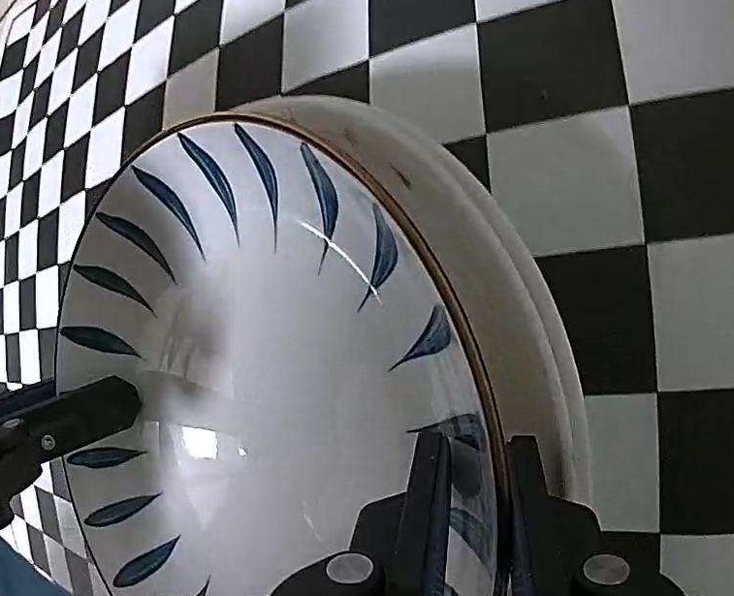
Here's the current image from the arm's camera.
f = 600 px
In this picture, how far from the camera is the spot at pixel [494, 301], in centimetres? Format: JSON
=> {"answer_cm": 11.2}
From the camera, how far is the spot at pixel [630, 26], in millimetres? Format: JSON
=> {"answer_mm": 138}
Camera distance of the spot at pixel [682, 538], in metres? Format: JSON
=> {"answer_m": 0.130}
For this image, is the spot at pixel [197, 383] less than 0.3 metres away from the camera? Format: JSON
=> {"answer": true}
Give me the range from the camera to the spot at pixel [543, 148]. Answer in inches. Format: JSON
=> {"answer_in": 6.1}
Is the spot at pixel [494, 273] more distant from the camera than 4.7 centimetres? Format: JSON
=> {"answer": true}
